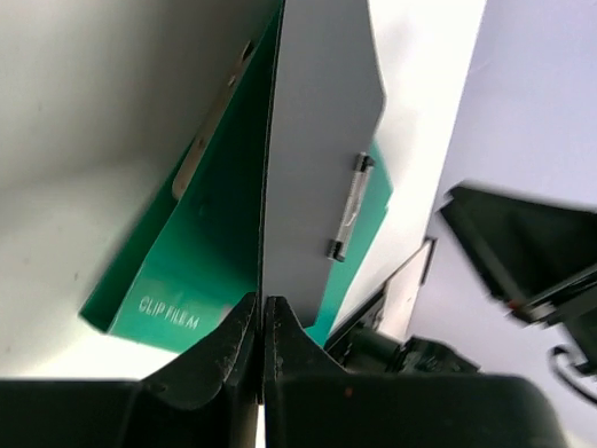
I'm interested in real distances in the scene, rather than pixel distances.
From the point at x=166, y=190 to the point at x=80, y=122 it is 5.7 cm.
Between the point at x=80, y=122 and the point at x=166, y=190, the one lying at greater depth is the point at x=166, y=190.
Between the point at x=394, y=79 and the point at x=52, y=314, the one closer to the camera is the point at x=52, y=314.
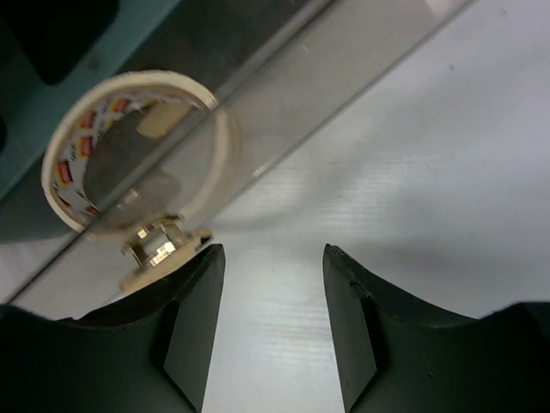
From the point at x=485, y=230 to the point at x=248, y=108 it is 17.4 cm.
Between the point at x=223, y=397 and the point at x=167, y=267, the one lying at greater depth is the point at x=223, y=397.
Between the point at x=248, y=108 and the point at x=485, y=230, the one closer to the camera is the point at x=485, y=230.
